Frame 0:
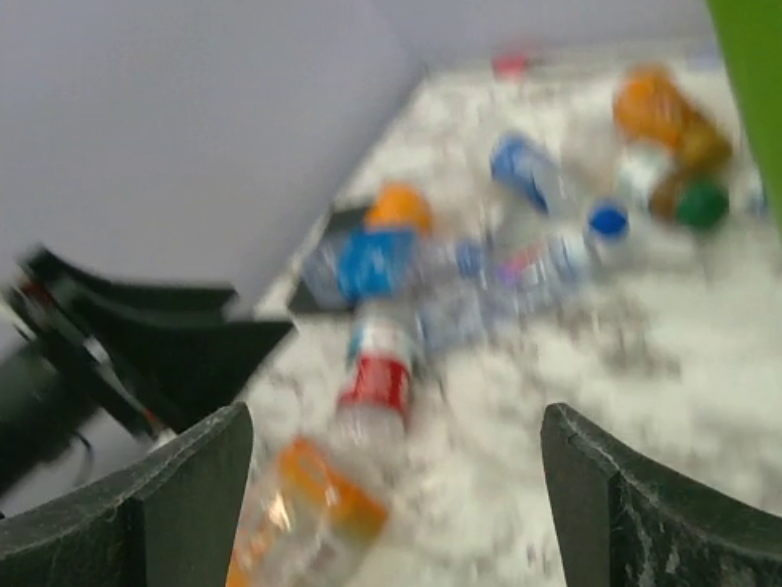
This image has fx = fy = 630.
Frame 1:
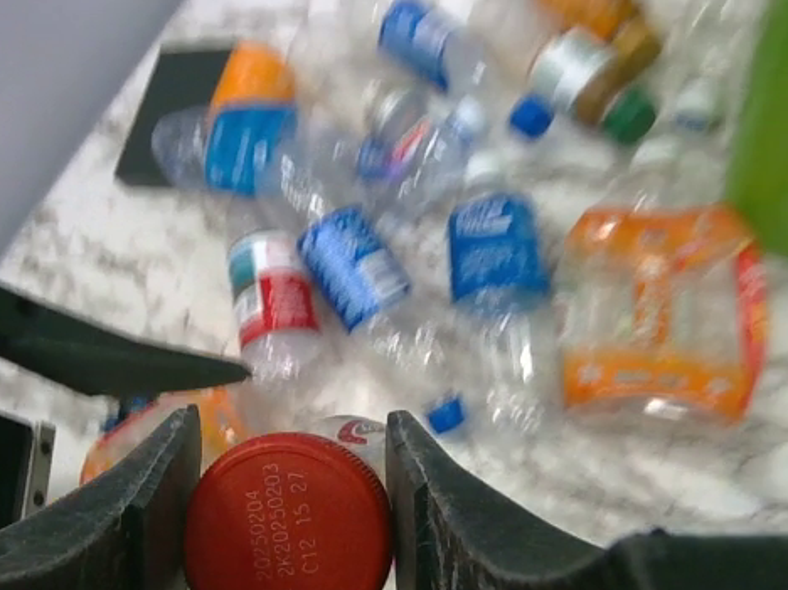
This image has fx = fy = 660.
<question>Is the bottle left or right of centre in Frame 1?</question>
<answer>right</answer>
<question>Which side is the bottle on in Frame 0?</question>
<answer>right</answer>
